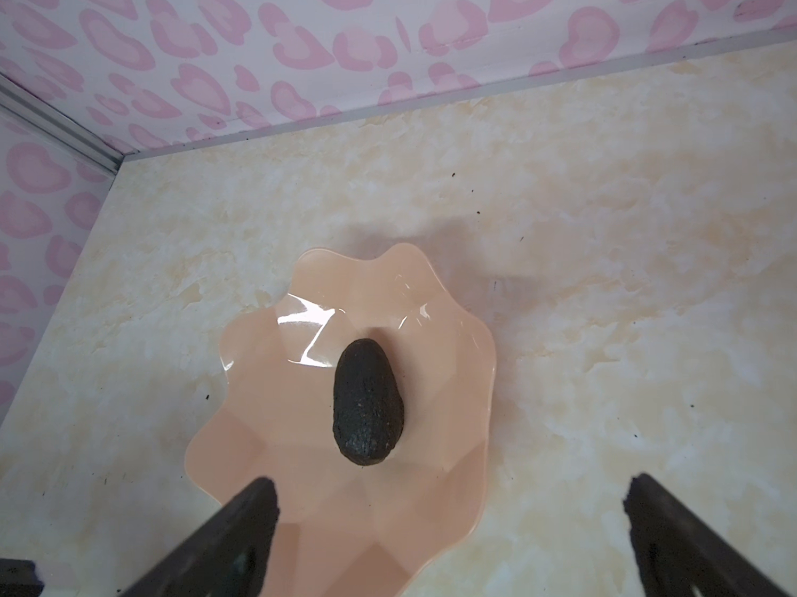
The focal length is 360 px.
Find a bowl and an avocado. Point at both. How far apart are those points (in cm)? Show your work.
Bowl: at (368, 523), depth: about 26.8 cm
Avocado: at (368, 401), depth: about 26.6 cm
Offset in the image plane: about 8.6 cm
Depth offset = 26.8 - 26.6 = 0.2 cm
Distance = sqrt(offset in the image plane^2 + depth offset^2) = sqrt(8.6^2 + 0.2^2) = 8.6 cm
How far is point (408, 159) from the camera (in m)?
0.405
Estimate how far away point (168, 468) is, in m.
0.365
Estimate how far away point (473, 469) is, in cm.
22.6
